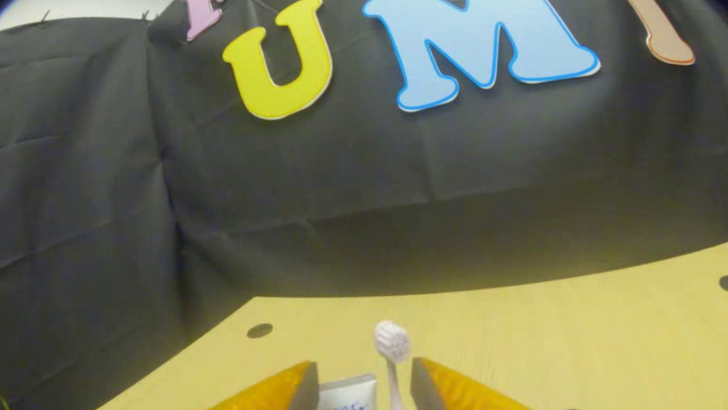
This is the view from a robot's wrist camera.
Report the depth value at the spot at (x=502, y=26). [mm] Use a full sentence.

In this image, the depth of the spot at (x=502, y=26) is roughly 364 mm.

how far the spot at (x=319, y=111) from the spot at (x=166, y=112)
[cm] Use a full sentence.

Measured in 3D, the distance from the spot at (x=319, y=111) to the spot at (x=166, y=112) is 61.2 cm.

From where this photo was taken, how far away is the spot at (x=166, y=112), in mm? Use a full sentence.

From where the picture was taken, the spot at (x=166, y=112) is about 793 mm away.

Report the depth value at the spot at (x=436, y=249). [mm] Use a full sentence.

The camera sees the spot at (x=436, y=249) at a depth of 540 mm.

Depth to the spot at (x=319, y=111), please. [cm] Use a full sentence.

The camera sees the spot at (x=319, y=111) at a depth of 57.8 cm.

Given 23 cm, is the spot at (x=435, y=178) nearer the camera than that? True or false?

False

